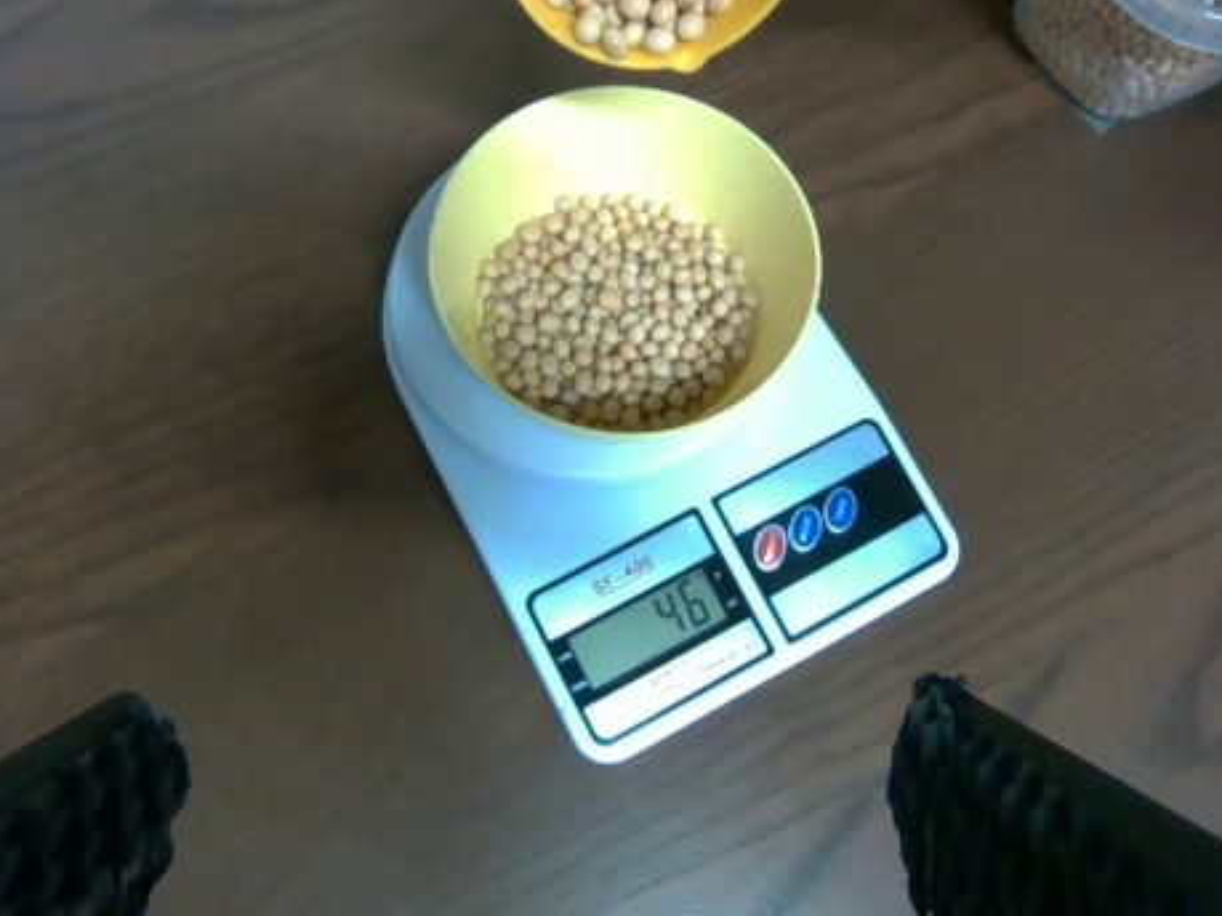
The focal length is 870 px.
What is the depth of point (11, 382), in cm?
33.9
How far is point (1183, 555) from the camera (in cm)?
31.7
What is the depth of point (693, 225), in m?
0.306
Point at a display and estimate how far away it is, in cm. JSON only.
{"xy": [677, 611], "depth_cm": 29.2}
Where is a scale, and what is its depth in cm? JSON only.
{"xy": [688, 557], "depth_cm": 29.6}
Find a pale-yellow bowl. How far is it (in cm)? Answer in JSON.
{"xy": [642, 142], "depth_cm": 29.3}
